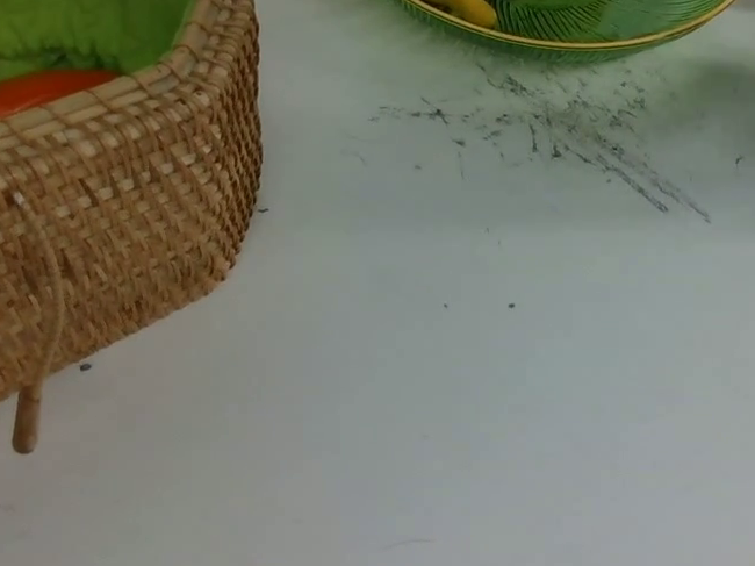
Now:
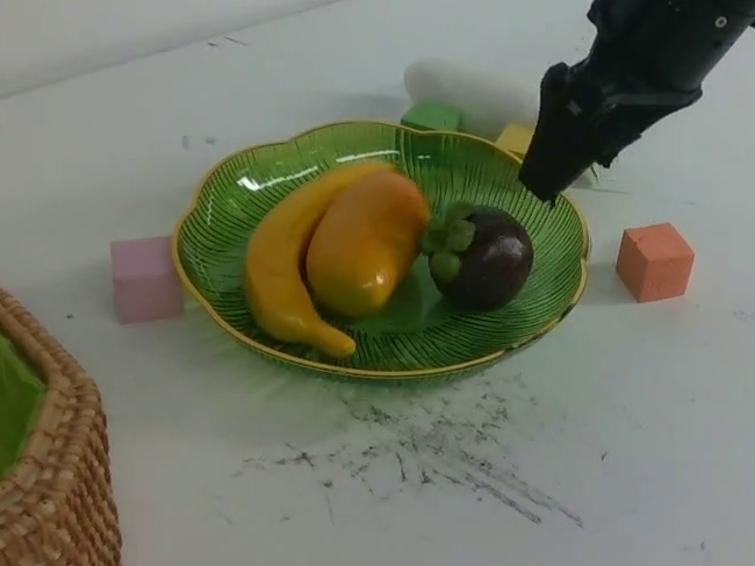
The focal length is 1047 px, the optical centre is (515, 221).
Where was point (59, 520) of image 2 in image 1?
[212, 115]
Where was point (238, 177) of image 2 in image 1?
out of view
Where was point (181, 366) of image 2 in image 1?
[321, 8]
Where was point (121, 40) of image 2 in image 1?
out of view
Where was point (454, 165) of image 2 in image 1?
out of view
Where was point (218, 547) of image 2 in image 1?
[350, 184]
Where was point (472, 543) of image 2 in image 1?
[595, 220]
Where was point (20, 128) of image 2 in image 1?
out of view
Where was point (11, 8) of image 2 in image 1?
out of view
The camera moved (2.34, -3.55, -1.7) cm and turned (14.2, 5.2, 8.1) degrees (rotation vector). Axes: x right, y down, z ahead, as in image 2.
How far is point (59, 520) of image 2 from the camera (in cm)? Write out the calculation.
In image 1: (212, 115)
Lens distortion: small
With the camera's turn undone = (212, 115) rotated by (-14.2, -5.2, -8.1) degrees = (108, 429)
Parallax in y = 429 - 520 = -91 px
Pixels from centre = 429 - 221 = 208 px
Depth = (focal length × move down - pixels from centre × move ahead) / parallax = (1047 × (-3.55) - 208 × (-1.7)) / (-91) = (-3716.85 - (-353.6)) / (-91) = -3363.25 / (-91) = 37.0 cm
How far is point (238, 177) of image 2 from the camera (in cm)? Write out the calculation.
In image 1: out of view, so can't triangulate
Depth ≈ 66.1 cm
